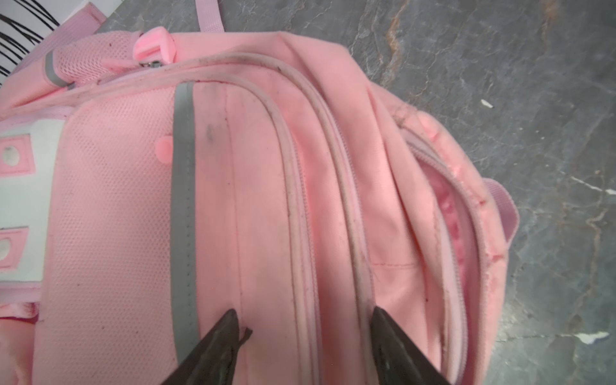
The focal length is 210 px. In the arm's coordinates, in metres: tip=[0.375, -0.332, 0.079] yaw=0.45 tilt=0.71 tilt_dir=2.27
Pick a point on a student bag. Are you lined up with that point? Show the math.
Student bag: pixel (253, 200)
Where the gripper would land if lowered vertically: (303, 320)
Error right in the image ~ -0.023 m
Error up in the image ~ 0.050 m
Image right, in the arm's axes = (cos(yaw), sin(yaw)) = (cos(0.45), sin(0.45)) = (0.900, 0.435)
Image up, in the arm's axes = (-sin(yaw), cos(yaw)) = (-0.435, 0.900)
Move = error right * image right + error up * image up = -0.023 * (0.900, 0.435) + 0.050 * (-0.435, 0.900) = (-0.042, 0.035) m
Goal = tip + move = (0.375, -0.332) + (-0.042, 0.035) = (0.333, -0.297) m
Distance to move = sqrt((-0.042)**2 + 0.035**2) = 0.055 m
Lined up (within 0.02 m)? 0.055 >= 0.02, so no
